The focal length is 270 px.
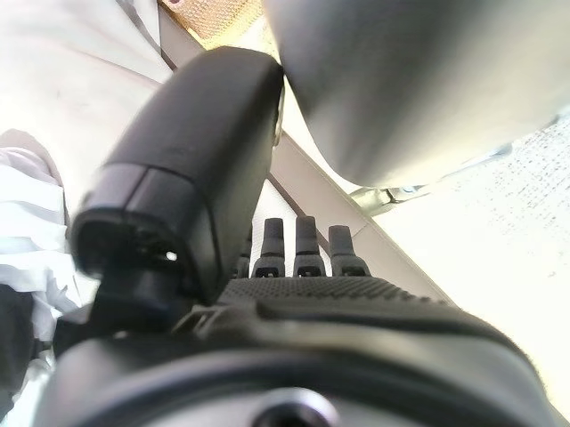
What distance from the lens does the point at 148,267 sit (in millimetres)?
54

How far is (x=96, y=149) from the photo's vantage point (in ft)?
1.197

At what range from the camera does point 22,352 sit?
0.278m

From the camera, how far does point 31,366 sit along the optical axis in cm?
29.4

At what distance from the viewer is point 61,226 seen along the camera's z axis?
32.2 cm

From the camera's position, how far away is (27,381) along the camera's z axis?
0.943ft

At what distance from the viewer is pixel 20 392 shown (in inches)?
11.05

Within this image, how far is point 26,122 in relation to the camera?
37.7 centimetres

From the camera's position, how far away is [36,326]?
29.8 cm
